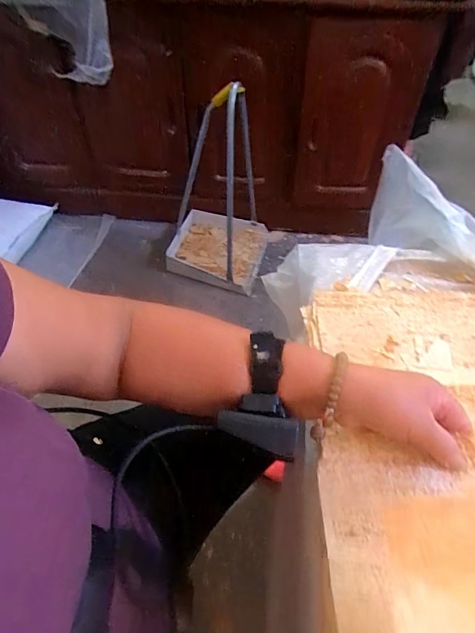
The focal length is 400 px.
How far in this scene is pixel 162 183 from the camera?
1.295 meters

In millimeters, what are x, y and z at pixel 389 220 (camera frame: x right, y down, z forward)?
(297, -188, 776)

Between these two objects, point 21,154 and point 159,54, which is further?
point 21,154

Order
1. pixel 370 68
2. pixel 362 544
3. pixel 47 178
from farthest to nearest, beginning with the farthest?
pixel 47 178, pixel 370 68, pixel 362 544

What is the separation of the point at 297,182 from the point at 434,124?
98.2 cm

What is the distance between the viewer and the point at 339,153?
3.516 feet

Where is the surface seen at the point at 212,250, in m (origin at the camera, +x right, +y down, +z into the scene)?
(-0.086, -0.232, 1.381)

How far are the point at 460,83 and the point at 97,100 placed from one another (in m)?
2.020

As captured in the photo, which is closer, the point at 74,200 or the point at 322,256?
the point at 322,256

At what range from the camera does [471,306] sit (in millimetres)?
508

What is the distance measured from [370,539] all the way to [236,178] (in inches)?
45.27

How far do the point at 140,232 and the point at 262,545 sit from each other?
3.467 ft

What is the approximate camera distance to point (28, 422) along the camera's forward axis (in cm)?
24.6

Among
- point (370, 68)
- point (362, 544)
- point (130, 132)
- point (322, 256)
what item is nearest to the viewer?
point (362, 544)

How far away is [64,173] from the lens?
4.237 ft

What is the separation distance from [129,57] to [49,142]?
0.417m

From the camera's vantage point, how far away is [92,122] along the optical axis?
3.792 ft

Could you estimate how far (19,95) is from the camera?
3.644ft

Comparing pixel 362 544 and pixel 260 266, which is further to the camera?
pixel 260 266

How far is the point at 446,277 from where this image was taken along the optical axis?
22.27 inches

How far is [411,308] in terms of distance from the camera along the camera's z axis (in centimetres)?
50.4

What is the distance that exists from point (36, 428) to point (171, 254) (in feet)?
3.599

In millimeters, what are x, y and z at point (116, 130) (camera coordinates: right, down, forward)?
(-358, -550, 1171)
